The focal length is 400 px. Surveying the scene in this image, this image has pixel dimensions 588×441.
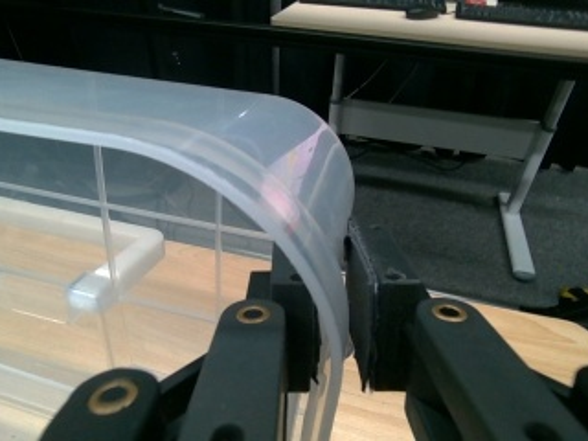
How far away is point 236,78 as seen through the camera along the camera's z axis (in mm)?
2019

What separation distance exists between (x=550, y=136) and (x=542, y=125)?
47 mm

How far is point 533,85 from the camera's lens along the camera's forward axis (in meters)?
1.51

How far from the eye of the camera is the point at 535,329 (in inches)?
15.28

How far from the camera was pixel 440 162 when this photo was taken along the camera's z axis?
1976 millimetres

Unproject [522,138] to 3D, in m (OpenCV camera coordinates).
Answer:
(0.842, -0.301, 1.460)

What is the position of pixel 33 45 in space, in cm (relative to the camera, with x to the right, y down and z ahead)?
(-81.5, -55.1, 124.5)

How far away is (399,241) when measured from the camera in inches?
59.48

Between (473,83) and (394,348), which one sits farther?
(473,83)

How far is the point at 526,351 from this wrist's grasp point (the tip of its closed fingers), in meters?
0.35

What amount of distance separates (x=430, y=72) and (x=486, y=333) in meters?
1.78

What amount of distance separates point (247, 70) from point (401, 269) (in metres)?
2.07

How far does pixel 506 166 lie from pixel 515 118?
1.462 feet

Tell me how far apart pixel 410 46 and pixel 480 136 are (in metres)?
0.73

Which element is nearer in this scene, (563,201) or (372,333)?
(372,333)

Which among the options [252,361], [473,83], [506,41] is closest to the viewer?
[252,361]

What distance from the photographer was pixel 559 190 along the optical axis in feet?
5.88

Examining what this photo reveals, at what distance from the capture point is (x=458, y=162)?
1976 millimetres

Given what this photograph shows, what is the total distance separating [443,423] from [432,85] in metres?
1.80

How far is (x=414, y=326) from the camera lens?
0.233 feet

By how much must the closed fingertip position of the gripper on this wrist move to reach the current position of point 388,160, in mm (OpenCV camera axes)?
(461, -303, 1870)

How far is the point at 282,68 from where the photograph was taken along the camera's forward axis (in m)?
1.95

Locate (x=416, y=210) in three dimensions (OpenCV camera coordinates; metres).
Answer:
(0.511, -0.042, 1.669)

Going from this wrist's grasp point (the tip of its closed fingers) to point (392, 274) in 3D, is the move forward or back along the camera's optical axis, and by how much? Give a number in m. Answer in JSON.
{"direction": "back", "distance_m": 0.035}

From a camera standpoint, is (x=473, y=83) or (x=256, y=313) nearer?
(x=256, y=313)

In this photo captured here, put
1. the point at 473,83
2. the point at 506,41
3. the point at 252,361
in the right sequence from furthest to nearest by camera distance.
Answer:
the point at 473,83 → the point at 506,41 → the point at 252,361

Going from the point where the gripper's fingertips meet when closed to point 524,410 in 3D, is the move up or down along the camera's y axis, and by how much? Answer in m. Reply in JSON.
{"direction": "down", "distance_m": 0.017}
